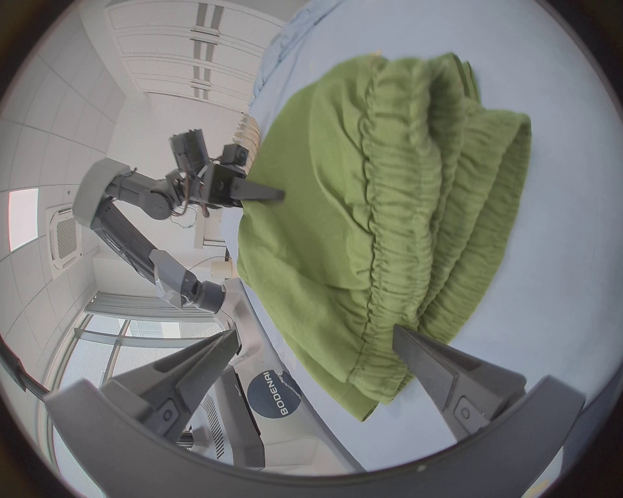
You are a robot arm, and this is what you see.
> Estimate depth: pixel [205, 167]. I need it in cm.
Approximately 21.9 cm
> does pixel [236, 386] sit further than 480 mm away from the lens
No
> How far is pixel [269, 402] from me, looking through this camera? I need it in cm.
Approximately 17.8 cm
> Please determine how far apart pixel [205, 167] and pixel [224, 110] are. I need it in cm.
Approximately 264.1 cm
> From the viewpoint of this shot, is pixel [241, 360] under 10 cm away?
No
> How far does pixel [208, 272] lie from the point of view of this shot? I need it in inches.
Approximately 124.0 in
